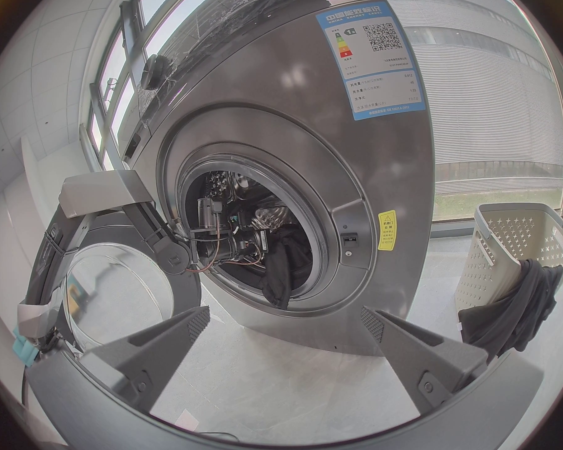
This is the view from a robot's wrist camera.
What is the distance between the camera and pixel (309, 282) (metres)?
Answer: Pixel (309, 282) sits 0.278 m from the camera.
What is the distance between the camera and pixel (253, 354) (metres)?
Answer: Pixel (253, 354) sits 0.508 m from the camera.
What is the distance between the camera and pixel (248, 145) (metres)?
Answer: Pixel (248, 145) sits 0.188 m from the camera.
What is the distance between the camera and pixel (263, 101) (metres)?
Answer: Pixel (263, 101) sits 0.142 m from the camera.
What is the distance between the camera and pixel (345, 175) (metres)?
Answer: Pixel (345, 175) sits 0.158 m from the camera.
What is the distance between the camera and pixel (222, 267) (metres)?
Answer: Pixel (222, 267) sits 0.407 m from the camera.
